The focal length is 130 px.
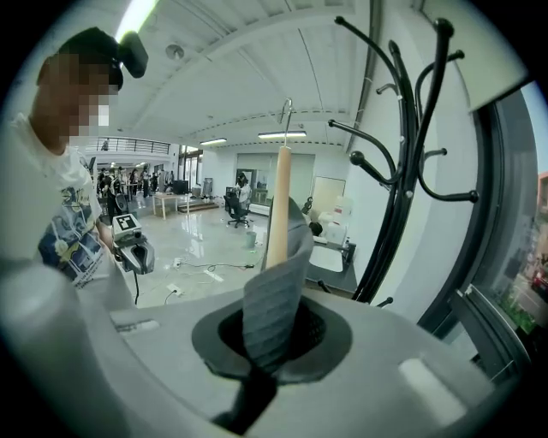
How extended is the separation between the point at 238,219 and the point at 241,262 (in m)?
1.805

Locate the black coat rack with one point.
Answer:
(411, 146)

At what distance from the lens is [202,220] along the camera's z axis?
371.4 cm

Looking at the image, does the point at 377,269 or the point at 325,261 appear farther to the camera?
the point at 325,261

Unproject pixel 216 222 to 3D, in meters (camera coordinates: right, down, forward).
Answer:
(-1.779, 0.064, 3.679)

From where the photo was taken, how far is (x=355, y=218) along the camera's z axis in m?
1.488

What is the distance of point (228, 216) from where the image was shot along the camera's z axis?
441.0 cm

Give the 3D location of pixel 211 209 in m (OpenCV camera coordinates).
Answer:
(-2.630, -0.480, 5.022)

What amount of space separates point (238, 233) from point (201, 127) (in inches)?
137.03

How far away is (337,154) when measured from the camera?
3768 mm

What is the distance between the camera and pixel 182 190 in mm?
3979

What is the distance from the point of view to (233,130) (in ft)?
11.041

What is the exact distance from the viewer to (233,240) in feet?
9.332

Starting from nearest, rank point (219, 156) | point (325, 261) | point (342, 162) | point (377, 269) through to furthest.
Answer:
point (377, 269)
point (325, 261)
point (342, 162)
point (219, 156)

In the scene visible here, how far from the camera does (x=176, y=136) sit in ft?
11.796

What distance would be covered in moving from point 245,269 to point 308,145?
429.3 cm

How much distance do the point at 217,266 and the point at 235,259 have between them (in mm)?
352

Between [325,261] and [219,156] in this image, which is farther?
[219,156]
